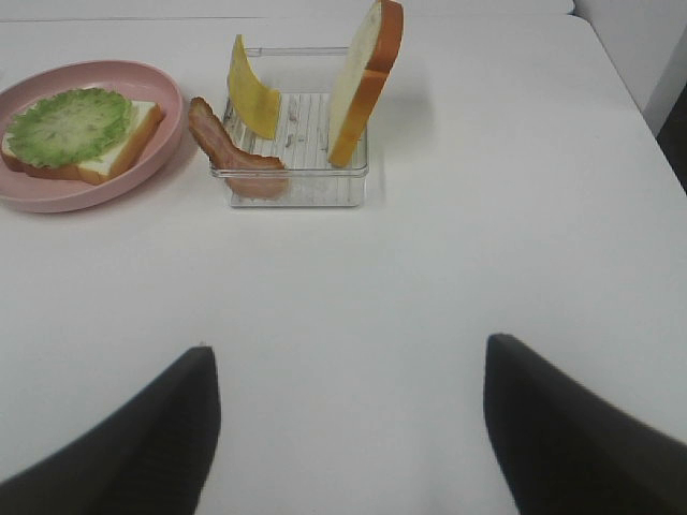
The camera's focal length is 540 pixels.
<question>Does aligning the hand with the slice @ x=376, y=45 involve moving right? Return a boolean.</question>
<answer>True</answer>
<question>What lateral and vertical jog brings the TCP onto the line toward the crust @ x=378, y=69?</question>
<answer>Move 3.2cm to the right and 4.7cm up.</answer>
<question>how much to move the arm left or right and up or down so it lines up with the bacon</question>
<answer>That's 10.3cm to the left and 0.1cm up.</answer>
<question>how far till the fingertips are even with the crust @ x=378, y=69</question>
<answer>32.4cm more.</answer>
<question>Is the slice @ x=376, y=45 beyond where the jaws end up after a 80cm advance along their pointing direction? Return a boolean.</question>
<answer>False</answer>
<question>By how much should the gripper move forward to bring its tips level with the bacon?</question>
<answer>33.5cm along the approach axis.</answer>
